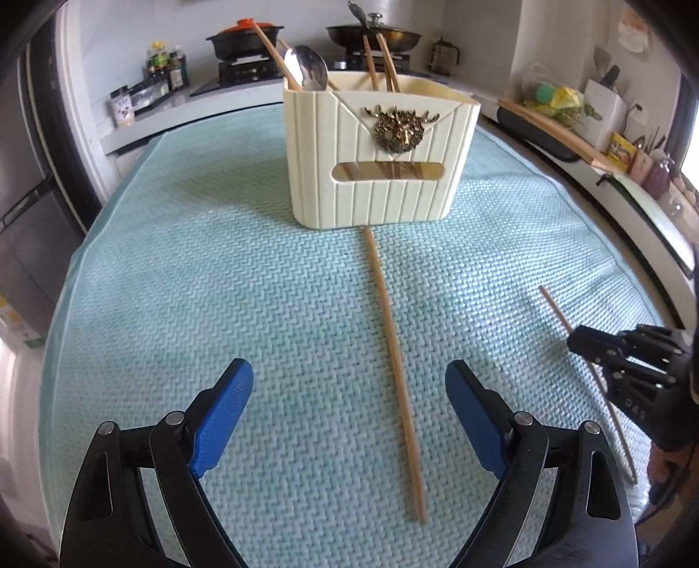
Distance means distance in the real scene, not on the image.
- Estimate the distance that separates pixel 430,224 and pixel 403,88. Reply in plain English.
- I'd say 16.2 centimeters.
- Is pixel 249,208 less than 50 centimeters out from the lens? (yes/no)
- yes
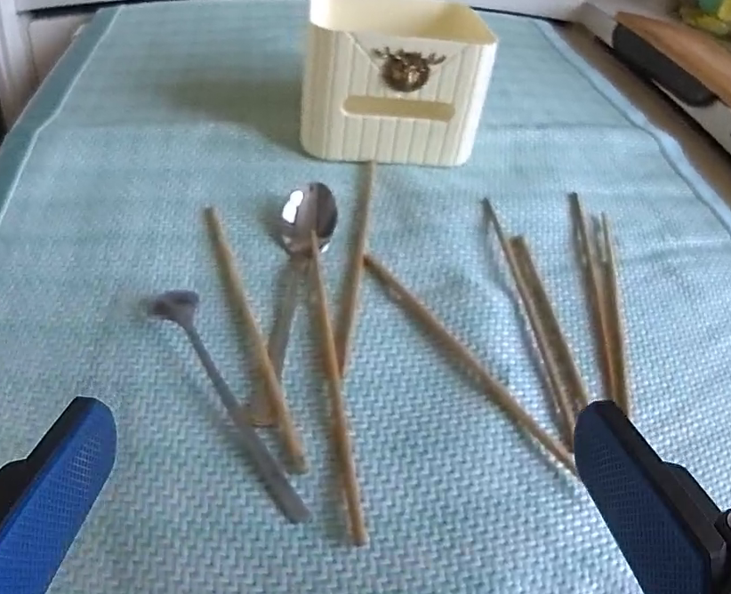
- Estimate the distance that separates pixel 497,117 and pixel 688,282. Reply in plain English.
- I'd say 28.3 centimeters.
- Is pixel 302,365 less than 20 centimeters out from the lens? (yes/no)
- no
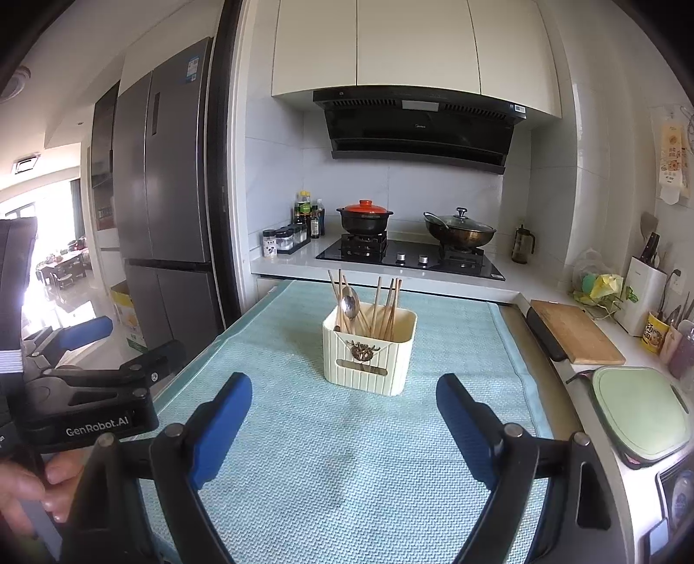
- Estimate the distance that separates pixel 413,273 and pixel 570,255. Reply in plain English.
- I'd say 65.7 centimeters.
- Is pixel 476,449 less than 3.4 centimeters out from the lens? (yes/no)
- no
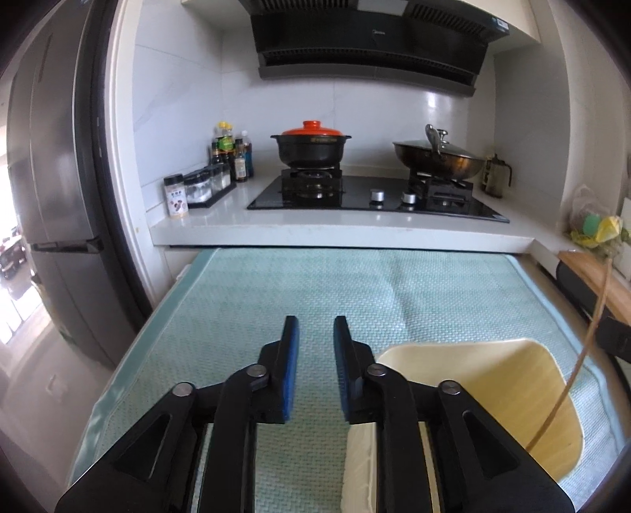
- Estimate the distance that separates pixel 251,117 and pixel 214,243. Reply in plain English.
- I'd say 66.4 centimeters.
- Is pixel 312,429 less than 10 centimeters out from the lens? (yes/no)
- no
